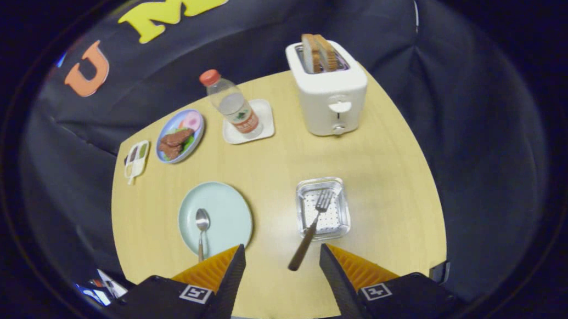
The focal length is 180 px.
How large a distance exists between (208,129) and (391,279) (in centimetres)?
54.9

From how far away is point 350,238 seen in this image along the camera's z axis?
27.9 cm

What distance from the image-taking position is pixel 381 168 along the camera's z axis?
0.327 m

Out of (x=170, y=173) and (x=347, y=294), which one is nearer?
(x=347, y=294)

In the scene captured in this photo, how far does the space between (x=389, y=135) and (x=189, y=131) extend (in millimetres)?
542

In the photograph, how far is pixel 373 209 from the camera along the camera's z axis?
0.969 feet

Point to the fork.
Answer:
(311, 228)

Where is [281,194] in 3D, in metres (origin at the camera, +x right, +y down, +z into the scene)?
(-0.006, 0.081, 0.352)

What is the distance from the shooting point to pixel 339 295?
7.1 cm

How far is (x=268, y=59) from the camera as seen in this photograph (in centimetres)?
56.5

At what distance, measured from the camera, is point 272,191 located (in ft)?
1.180

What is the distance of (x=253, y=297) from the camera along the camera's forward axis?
25.6 centimetres

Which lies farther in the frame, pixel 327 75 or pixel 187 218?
pixel 187 218

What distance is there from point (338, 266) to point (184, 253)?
42.5 centimetres

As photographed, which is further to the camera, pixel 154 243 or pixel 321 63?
pixel 154 243

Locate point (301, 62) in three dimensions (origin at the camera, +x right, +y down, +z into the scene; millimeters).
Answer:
(34, -229, 307)

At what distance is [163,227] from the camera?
37.7cm

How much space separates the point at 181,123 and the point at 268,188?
405mm

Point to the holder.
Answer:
(323, 208)
